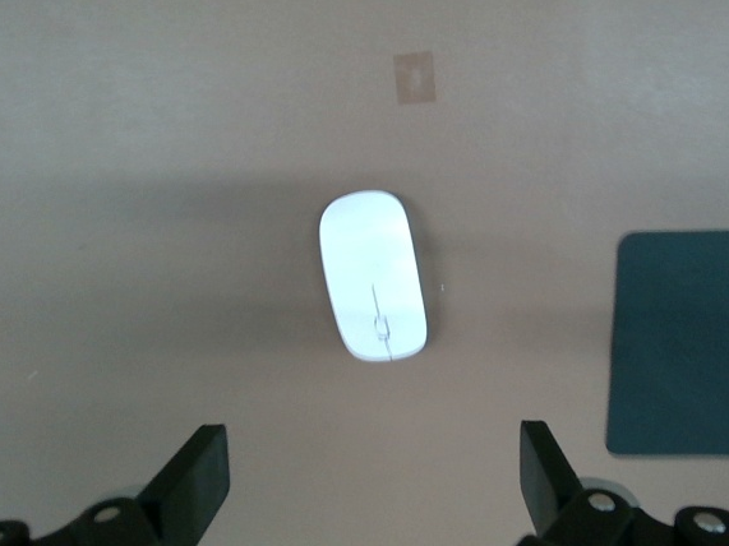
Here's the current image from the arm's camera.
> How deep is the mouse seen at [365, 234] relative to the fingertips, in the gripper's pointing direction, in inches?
6.3 in
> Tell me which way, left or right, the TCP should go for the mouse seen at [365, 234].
Left
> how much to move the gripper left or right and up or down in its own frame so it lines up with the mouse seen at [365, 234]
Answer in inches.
Left by 0.7 in, up by 2.2 in
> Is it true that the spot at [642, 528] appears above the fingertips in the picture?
No
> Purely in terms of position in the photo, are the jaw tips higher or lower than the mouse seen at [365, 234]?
Lower
